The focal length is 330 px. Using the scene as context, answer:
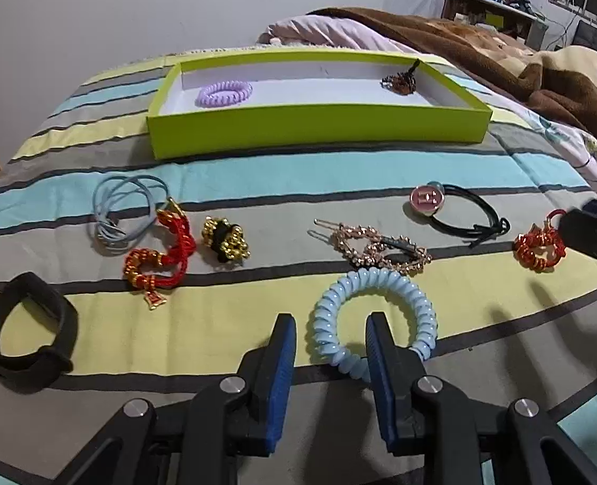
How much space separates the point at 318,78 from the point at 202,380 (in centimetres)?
32.1

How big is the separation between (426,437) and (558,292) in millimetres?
146

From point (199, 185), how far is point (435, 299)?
15.0 cm

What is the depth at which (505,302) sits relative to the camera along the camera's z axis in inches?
5.51

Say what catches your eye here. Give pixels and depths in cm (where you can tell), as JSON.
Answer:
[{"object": "purple spiral tie", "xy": [224, 92]}, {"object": "light-blue spiral hair tie", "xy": [376, 298]}, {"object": "red cord bracelet", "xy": [157, 259]}, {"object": "black band", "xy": [30, 333]}, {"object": "rhinestone hair clip", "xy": [376, 248], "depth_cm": 16.3}, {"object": "red-and-gold beaded bracelet", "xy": [540, 248]}]

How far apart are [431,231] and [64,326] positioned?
195 mm

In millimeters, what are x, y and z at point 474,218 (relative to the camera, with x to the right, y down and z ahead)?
(110, -15, 183)

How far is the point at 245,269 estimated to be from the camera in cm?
15.3

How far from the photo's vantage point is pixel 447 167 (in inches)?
8.60

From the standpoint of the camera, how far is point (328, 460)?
0.311ft

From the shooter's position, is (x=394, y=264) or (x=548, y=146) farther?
(x=548, y=146)

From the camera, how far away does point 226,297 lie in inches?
5.62

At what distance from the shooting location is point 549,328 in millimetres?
127

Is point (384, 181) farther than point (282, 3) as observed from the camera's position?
No

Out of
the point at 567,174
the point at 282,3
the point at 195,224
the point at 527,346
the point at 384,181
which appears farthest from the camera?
the point at 282,3

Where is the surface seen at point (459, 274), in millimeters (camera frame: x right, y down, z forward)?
(83, 17, 153)

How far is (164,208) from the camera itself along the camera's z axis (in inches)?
6.94

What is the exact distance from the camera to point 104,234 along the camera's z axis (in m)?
0.157
